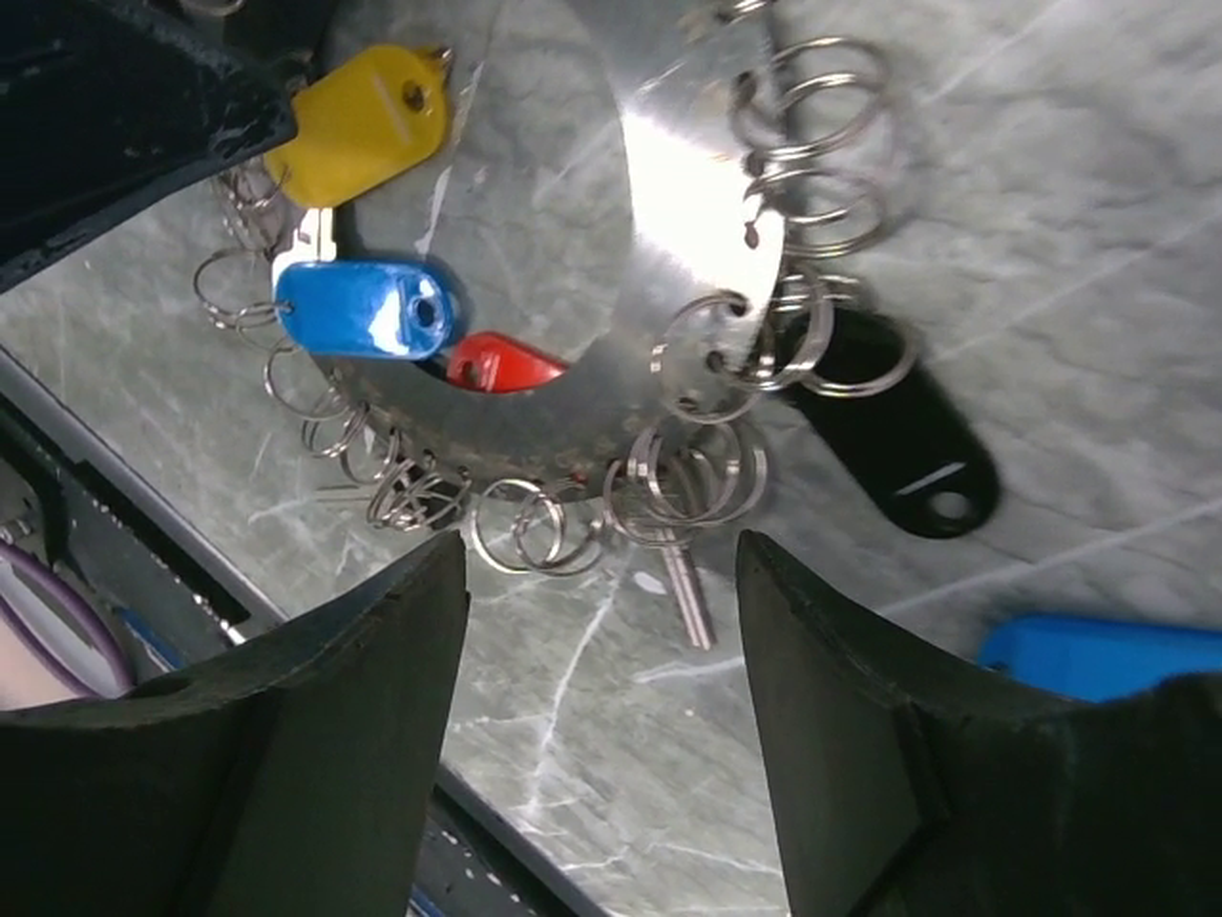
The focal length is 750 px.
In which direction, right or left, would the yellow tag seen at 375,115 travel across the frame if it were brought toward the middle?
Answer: right
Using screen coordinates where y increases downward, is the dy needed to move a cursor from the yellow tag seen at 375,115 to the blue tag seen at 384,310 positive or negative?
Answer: positive
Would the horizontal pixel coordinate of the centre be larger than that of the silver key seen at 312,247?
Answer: yes
